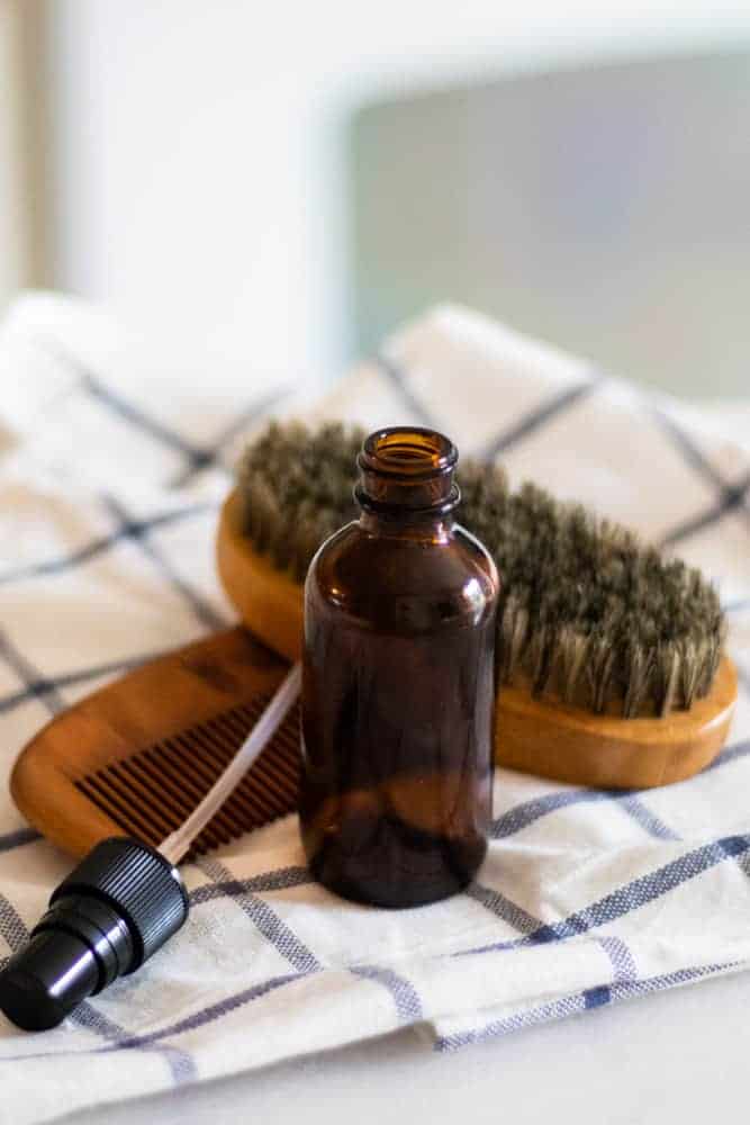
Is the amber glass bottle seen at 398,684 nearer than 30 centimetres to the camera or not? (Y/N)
N
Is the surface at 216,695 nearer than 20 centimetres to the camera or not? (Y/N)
N
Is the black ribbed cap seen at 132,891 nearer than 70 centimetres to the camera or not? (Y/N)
Y
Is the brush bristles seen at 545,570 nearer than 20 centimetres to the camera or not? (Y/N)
N
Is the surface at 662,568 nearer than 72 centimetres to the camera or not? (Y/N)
Y
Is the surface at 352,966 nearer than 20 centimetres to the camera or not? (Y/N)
N
